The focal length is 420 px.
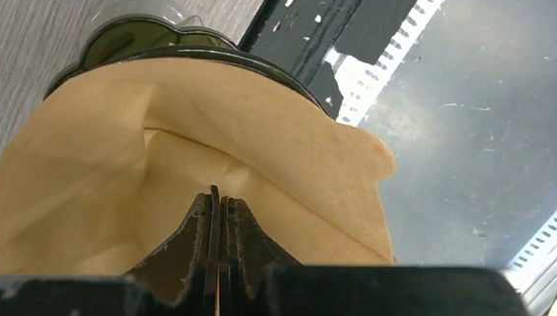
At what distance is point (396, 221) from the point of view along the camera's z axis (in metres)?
0.48

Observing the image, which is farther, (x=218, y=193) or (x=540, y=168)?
(x=540, y=168)

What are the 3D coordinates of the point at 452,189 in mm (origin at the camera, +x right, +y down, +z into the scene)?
(189, 35, 487)

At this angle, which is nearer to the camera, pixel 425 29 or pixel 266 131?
pixel 266 131

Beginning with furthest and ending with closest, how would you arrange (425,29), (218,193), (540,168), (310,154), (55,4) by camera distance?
(540,168) > (425,29) > (55,4) > (218,193) > (310,154)

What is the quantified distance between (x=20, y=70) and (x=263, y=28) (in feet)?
0.59

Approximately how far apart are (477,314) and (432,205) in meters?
0.48

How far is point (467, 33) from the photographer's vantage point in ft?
1.30

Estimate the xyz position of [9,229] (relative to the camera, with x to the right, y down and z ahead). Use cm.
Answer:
(-7.7, 2.1, 11.3)

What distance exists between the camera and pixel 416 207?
18.91 inches

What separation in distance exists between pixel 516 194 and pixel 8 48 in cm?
54.7

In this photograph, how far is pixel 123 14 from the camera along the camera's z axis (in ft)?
0.92

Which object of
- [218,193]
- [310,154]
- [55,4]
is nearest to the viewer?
[310,154]

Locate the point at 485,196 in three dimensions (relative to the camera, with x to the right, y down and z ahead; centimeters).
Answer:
(23.5, 4.4, 51.3)

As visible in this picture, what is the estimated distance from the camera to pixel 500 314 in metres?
0.03

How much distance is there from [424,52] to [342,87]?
0.08 meters

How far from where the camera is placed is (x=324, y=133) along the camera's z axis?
0.340ft

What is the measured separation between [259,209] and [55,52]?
8.62 inches

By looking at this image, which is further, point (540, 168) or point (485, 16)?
point (540, 168)

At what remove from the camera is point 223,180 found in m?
0.15

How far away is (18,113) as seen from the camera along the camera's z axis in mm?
286

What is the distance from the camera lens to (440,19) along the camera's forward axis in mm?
377

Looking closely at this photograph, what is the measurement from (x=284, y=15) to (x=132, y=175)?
220 mm
